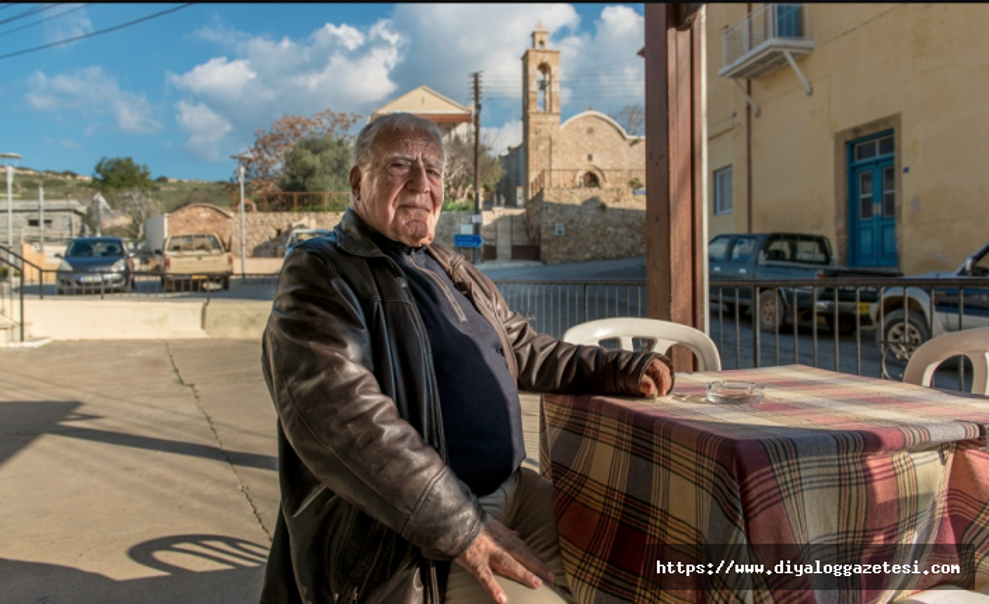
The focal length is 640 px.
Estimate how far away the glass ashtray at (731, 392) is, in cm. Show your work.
Endpoints: (705, 392), (764, 393)
Real span ≈ 16.1 cm
Span in the image = √((764 − 705)² + (393 − 392)²) = 59 px
Depth = focal length × real span / span in the image = 640 × 16.1 / 59 = 174.6 cm
